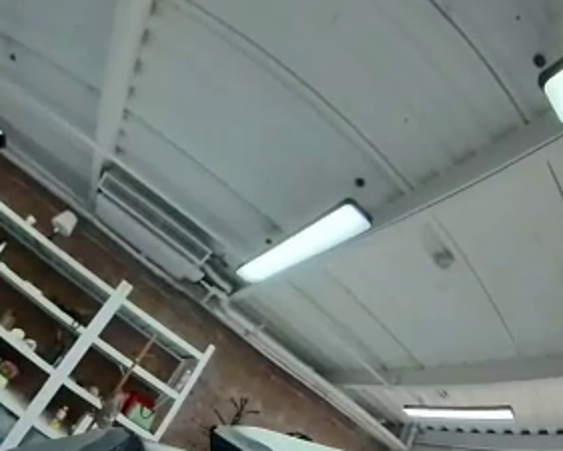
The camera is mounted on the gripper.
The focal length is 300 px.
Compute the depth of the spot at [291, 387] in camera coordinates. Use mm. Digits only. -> 3586
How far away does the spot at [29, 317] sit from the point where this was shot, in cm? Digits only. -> 199.6
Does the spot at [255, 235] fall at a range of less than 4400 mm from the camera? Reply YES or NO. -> YES
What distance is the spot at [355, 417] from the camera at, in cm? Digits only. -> 375.0
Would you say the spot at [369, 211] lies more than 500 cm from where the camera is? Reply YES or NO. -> NO
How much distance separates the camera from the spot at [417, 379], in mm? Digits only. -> 2957
